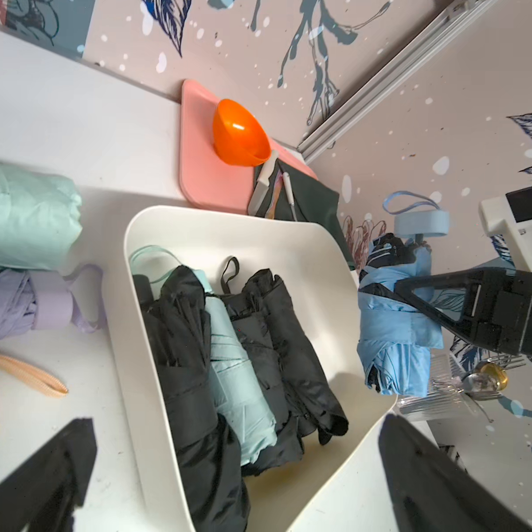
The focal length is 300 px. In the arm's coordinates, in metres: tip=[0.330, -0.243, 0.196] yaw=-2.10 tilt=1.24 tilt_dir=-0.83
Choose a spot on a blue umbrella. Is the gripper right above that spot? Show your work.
Blue umbrella: pixel (394, 322)
Spot straight below the gripper: (67, 471)
Offset right in the picture ≈ 0.239 m
Offset up in the picture ≈ 0.122 m
Picture right, in the arm's axes = (cos(yaw), sin(yaw)) = (cos(-2.10), sin(-2.10)) = (-0.505, -0.863)
Picture up, in the arm's axes = (-sin(yaw), cos(yaw)) = (0.863, -0.505)
Move = offset right * picture right + offset up * picture up = 0.239 * (-0.505, -0.863) + 0.122 * (0.863, -0.505) = (-0.015, -0.268) m
New position = tip + move = (0.330, -0.243) + (-0.015, -0.268) = (0.315, -0.511) m
Distance to move = sqrt((-0.015)^2 + (-0.268)^2) = 0.268 m
Lined up (within 0.02 m)? 0.268 >= 0.02, so no
